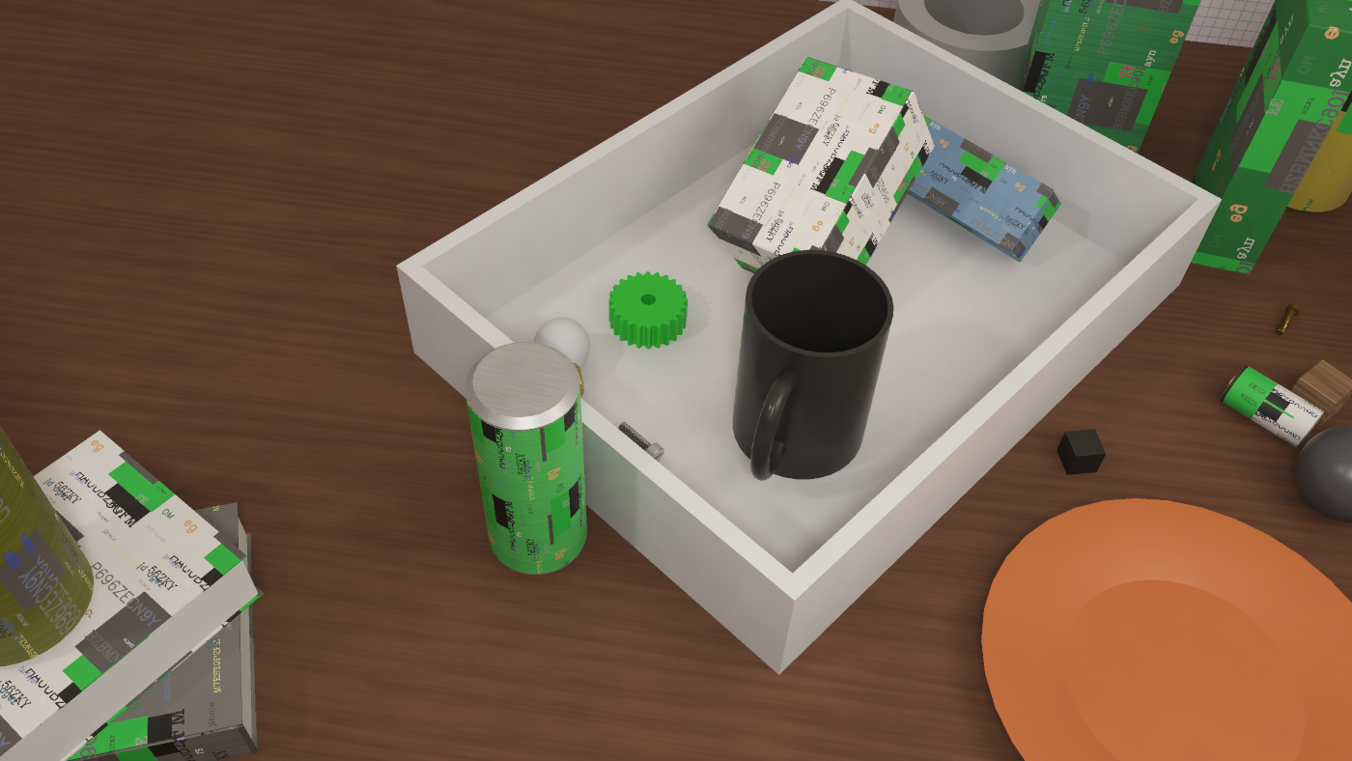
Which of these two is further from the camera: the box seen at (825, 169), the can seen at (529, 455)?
the box

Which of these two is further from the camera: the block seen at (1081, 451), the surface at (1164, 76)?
the surface at (1164, 76)

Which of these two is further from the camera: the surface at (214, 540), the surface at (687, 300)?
the surface at (687, 300)

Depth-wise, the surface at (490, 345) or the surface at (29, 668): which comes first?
the surface at (29, 668)

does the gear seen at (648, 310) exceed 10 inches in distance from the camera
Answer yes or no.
yes

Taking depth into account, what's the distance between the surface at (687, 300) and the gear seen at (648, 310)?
about 1.0 inches

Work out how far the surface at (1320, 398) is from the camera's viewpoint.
about 28.1 inches

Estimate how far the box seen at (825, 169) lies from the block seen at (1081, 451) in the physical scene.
about 8.7 inches

